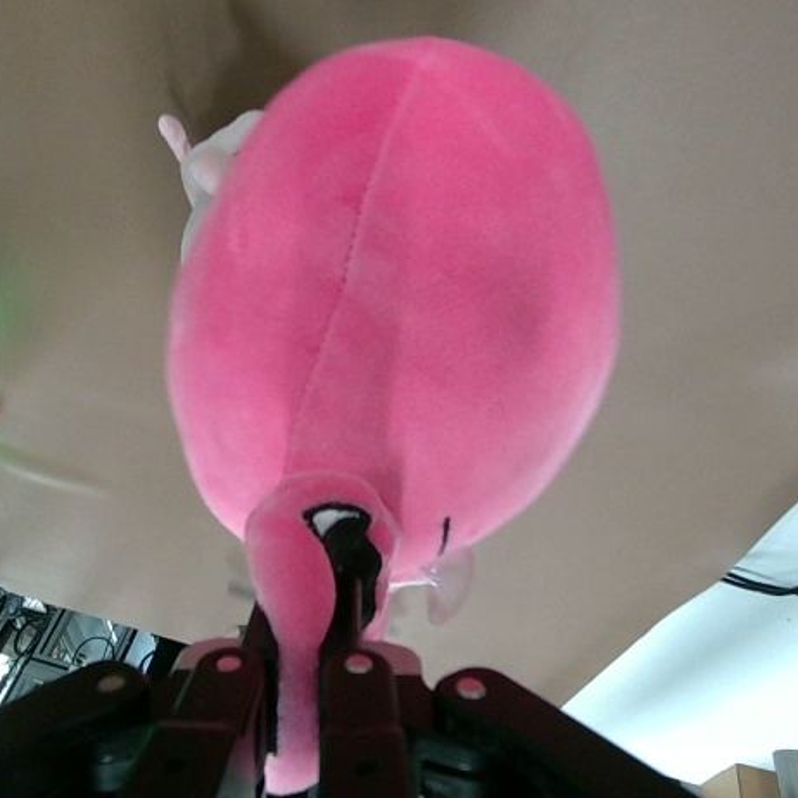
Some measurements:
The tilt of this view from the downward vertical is 49°.
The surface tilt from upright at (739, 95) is 90°.
